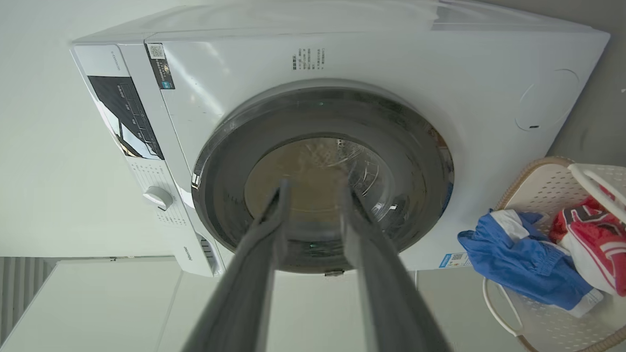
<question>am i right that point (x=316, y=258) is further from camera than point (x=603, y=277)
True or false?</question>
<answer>True.</answer>
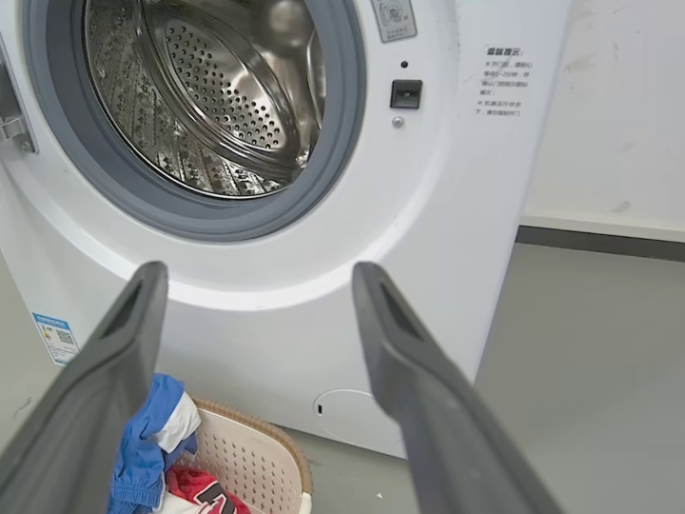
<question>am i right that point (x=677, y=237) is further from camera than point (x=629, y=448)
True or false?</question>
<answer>True.</answer>
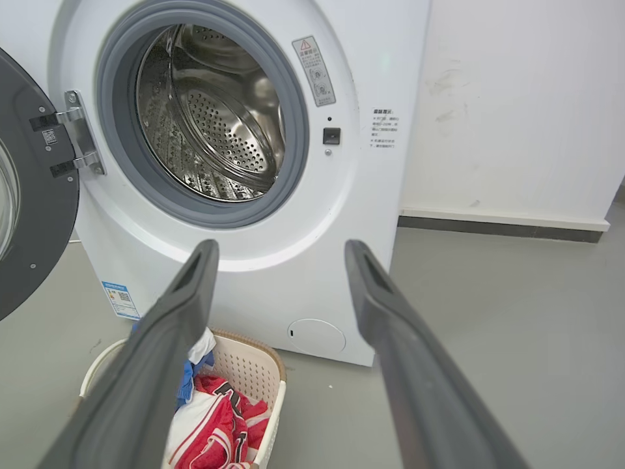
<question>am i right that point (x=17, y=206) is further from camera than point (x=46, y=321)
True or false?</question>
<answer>False.</answer>
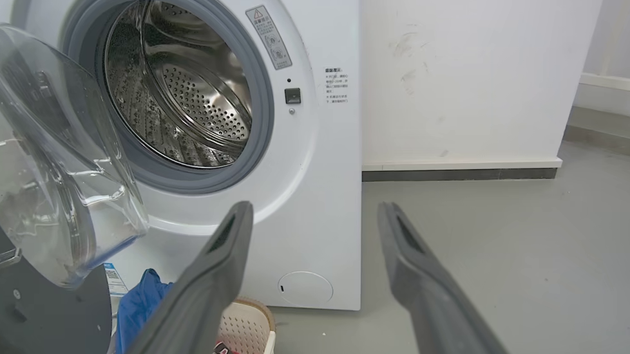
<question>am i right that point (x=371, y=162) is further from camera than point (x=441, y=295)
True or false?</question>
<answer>True.</answer>
